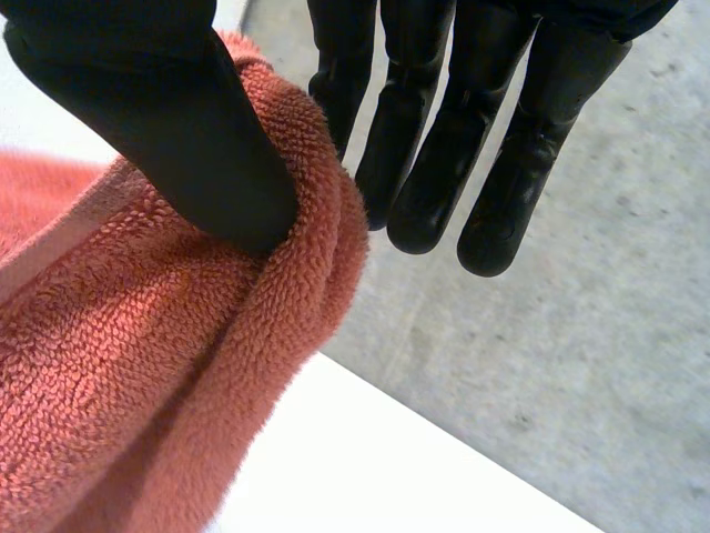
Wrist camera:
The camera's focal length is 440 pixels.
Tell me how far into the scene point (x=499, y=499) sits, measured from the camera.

The camera is 0.552 metres from point (x=499, y=499).

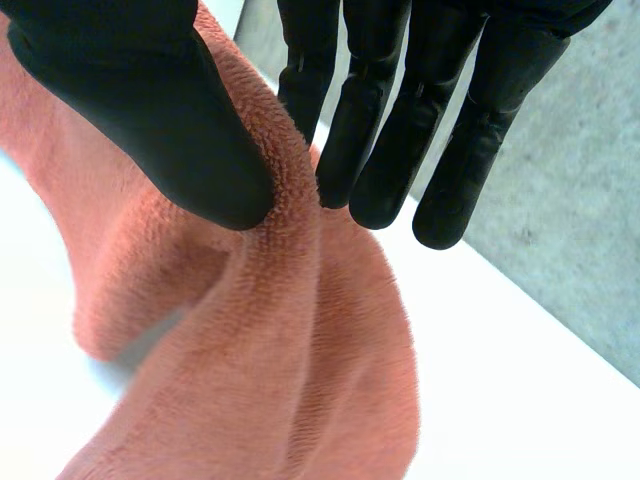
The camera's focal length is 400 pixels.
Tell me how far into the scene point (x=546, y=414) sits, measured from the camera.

The camera is 0.463 metres from point (x=546, y=414).

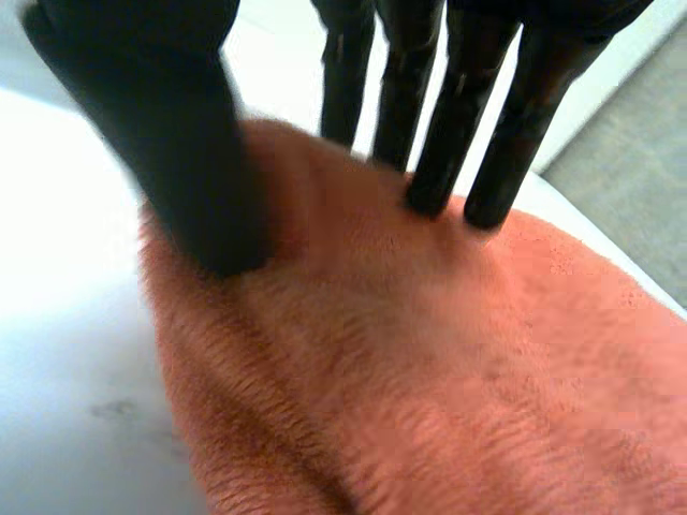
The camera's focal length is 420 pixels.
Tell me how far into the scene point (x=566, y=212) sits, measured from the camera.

The camera is 0.685 metres from point (x=566, y=212).

